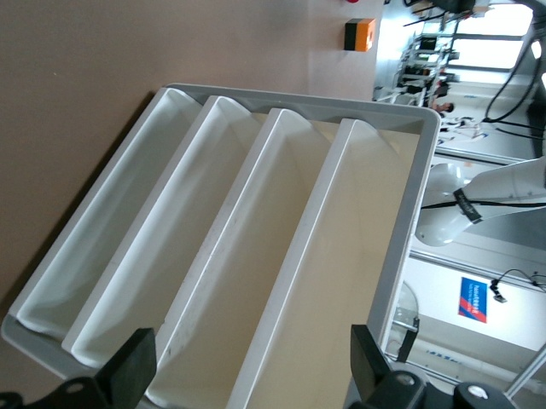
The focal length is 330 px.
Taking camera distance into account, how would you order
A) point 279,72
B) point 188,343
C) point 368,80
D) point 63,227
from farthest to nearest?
point 368,80 → point 279,72 → point 63,227 → point 188,343

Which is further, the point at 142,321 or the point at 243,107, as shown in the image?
the point at 243,107

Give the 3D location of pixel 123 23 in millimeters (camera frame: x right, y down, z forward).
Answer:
(-141, -171, 303)

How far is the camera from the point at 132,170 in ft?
1.077

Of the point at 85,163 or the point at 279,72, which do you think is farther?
the point at 279,72

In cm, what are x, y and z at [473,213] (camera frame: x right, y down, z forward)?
(47.5, 1.3, 78.7)

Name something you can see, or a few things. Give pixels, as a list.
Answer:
- uppermost drawer [341,280]

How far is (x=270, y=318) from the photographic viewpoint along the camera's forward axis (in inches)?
8.52

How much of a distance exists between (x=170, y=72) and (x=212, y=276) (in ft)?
0.801

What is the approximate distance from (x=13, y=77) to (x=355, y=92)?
1081 mm

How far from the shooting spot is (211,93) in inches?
13.20

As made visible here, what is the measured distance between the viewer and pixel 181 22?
1.198 feet

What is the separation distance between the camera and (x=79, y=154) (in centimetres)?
29.5

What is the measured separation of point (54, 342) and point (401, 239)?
27.0cm

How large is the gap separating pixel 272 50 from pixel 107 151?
14.21 inches

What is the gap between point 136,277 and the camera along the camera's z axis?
27.9 cm

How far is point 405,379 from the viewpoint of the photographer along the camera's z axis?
0.103 metres

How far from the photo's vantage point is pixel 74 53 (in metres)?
0.271
